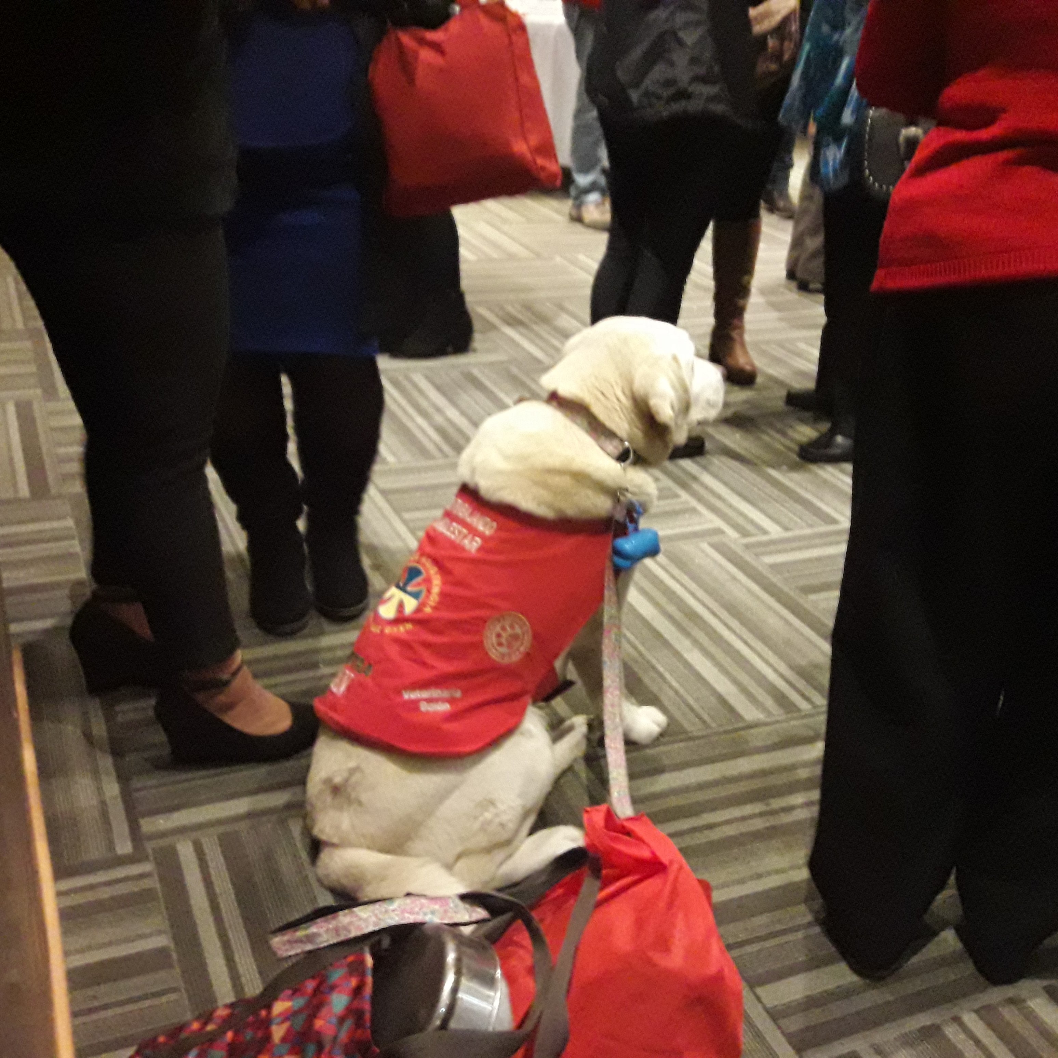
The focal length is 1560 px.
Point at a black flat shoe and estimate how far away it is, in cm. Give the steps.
Position in the image: (220, 735)
Opposite edges: (155, 716), (311, 744)
Apparent size = sqrt((311 - 155)**2 + (744 - 716)**2) = 158 px
True size ~ 24.0 cm
Distance from the camera = focal length * true size / apparent size = 1560 * 24.0 / 158 = 237.0 cm
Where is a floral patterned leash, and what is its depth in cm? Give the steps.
Position in the image: (615, 678)
Opposite edges: (618, 815), (621, 500)
Apparent size = sqrt((621 - 618)**2 + (815 - 500)**2) = 315 px
True size ~ 43.3 cm
Distance from the camera = focal length * true size / apparent size = 1560 * 43.3 / 315 = 214.4 cm
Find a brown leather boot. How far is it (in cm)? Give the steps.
Position in the image: (732, 296)
Opposite edges: (732, 383), (734, 220)
Apparent size = sqrt((734 - 732)**2 + (383 - 220)**2) = 163 px
True size ~ 40.9 cm
Distance from the camera = focal length * true size / apparent size = 1560 * 40.9 / 163 = 391.4 cm
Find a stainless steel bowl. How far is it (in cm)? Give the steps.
Position in the image: (437, 985)
Opposite edges: (372, 991), (505, 980)
Apparent size = sqrt((505 - 372)**2 + (991 - 980)**2) = 133 px
True size ~ 14.0 cm
Distance from the camera = focal length * true size / apparent size = 1560 * 14.0 / 133 = 164.2 cm
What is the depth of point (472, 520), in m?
2.18
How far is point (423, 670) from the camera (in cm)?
209.0
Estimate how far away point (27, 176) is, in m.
1.83
